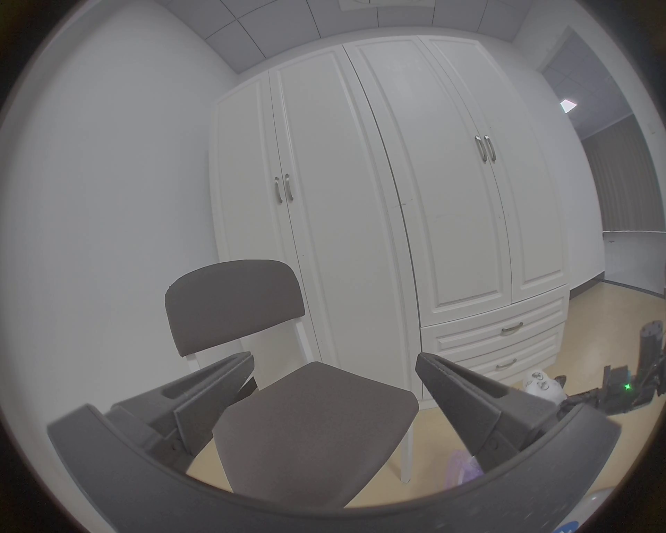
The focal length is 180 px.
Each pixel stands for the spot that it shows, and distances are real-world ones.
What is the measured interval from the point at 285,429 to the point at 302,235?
584 millimetres

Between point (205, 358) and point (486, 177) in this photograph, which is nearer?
point (486, 177)

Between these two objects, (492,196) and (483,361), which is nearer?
(492,196)

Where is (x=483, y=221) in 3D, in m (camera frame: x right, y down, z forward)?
(0.538, -0.165, 0.513)

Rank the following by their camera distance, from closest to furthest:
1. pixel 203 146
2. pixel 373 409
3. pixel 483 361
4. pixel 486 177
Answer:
pixel 373 409, pixel 486 177, pixel 483 361, pixel 203 146

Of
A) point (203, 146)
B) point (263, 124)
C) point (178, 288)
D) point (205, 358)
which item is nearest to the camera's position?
point (178, 288)

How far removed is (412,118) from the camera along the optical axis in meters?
0.518

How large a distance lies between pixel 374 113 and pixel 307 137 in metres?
0.279

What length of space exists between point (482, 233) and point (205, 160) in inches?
56.95

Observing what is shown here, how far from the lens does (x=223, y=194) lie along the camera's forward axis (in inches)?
28.22

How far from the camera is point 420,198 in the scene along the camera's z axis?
1.819ft

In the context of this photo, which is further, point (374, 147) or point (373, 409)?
point (374, 147)

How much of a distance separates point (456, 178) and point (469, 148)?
0.491 feet

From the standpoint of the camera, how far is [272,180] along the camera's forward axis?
0.657 metres

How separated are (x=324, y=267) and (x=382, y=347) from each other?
1.241 ft

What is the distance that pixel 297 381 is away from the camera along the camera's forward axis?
45.3cm

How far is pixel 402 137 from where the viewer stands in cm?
53.8

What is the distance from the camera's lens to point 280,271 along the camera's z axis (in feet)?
1.798

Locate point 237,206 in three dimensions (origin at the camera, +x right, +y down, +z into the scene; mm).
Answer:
(-414, -264, 705)

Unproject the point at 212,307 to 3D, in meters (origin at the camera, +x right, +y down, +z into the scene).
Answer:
(-0.297, 0.101, 0.390)

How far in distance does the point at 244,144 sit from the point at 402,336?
1.046 m

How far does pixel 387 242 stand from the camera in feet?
1.952

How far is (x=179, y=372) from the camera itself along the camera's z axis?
0.575m
